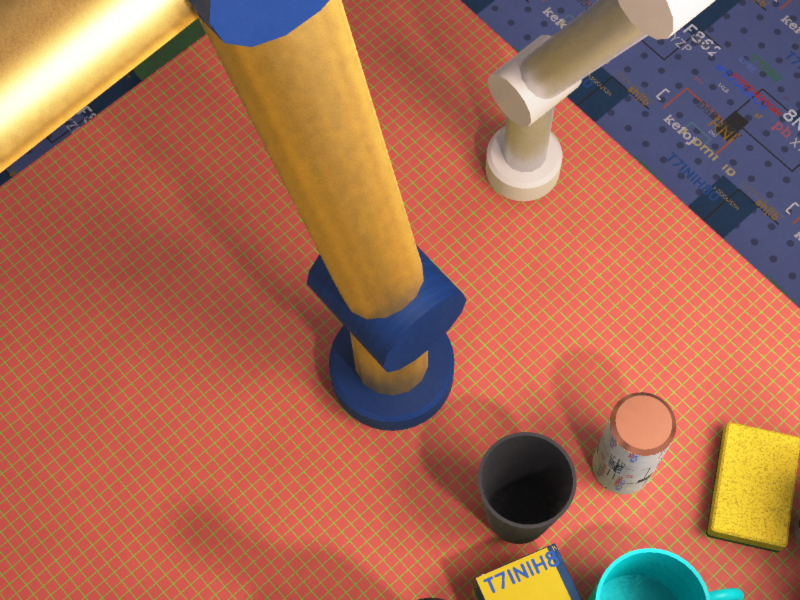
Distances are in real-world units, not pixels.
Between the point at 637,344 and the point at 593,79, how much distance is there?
1179mm

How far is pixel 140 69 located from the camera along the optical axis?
2.302 meters

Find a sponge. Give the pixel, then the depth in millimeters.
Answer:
(753, 487), 1166 millimeters

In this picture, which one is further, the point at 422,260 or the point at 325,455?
the point at 325,455

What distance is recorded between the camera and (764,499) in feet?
3.812

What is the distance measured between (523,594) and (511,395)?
205 mm

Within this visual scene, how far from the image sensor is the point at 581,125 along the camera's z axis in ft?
4.377

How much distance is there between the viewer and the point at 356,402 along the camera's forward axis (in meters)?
1.193

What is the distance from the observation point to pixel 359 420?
1.214m

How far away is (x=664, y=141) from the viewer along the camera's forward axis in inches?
90.22

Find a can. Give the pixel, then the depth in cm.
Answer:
(633, 442), 107.2 cm

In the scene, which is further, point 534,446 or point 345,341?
point 345,341

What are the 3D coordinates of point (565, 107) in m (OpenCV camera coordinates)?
(0.164, -0.191, 1.342)

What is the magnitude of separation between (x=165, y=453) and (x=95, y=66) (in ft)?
2.408

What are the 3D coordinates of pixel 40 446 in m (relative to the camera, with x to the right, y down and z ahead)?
(-0.325, 0.132, 1.220)

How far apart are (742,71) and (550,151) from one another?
3.859ft

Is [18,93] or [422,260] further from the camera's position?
[422,260]

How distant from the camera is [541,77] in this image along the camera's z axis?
109.9cm

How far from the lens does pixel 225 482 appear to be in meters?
1.204
